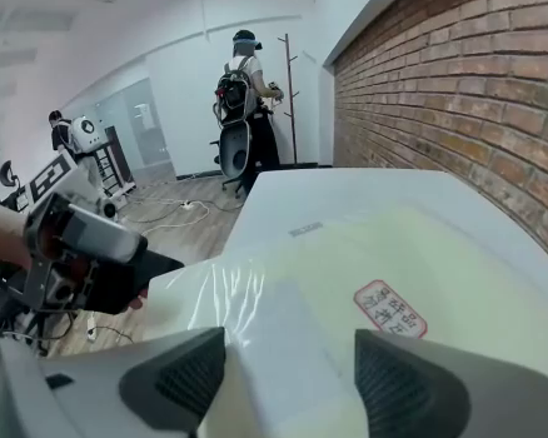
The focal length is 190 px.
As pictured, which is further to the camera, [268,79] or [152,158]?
[152,158]

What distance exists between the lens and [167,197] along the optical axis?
2484 mm

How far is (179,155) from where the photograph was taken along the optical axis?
2.89 metres

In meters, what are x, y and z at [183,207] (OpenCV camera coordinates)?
(-1.075, -0.152, 2.132)

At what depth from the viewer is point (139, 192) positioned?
292.5 cm

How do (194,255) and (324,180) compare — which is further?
(194,255)

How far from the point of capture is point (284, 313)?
135mm

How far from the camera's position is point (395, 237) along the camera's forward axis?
0.614 ft

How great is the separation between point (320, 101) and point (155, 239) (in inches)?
99.88

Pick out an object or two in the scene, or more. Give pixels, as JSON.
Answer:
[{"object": "folder", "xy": [290, 419]}]

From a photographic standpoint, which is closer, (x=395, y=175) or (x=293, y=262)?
(x=293, y=262)

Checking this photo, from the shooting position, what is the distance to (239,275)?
16.7cm

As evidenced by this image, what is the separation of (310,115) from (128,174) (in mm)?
3381

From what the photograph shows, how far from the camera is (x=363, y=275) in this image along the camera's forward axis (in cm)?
14.9

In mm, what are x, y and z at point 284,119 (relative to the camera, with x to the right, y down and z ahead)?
(137, -1389, 2485)

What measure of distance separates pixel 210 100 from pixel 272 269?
2.99 metres

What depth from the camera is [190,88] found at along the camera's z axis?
7.732 feet

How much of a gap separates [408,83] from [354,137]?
2.977 feet
